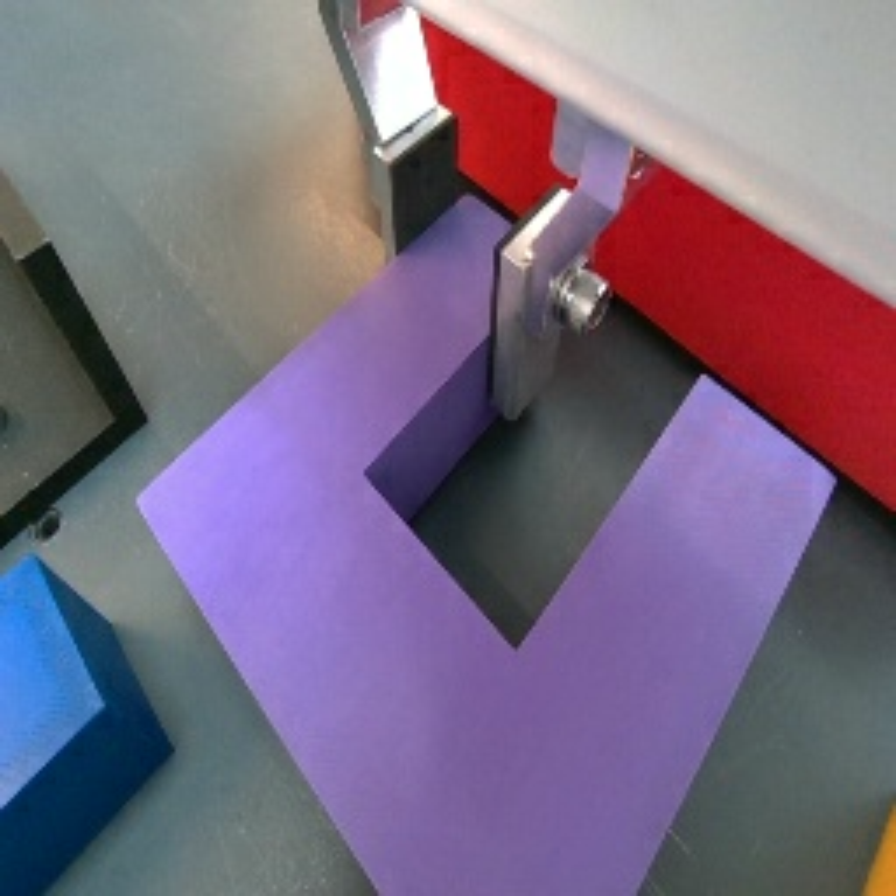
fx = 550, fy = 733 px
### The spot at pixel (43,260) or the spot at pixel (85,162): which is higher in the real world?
the spot at pixel (43,260)

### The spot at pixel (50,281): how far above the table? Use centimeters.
4.2 centimetres

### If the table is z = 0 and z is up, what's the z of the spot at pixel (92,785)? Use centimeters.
1.5 centimetres

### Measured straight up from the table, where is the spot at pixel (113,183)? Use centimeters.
0.0 centimetres

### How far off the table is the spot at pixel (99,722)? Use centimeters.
2.8 centimetres

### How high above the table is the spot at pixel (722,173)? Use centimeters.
8.4 centimetres

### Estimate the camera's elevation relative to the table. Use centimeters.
12.5 centimetres

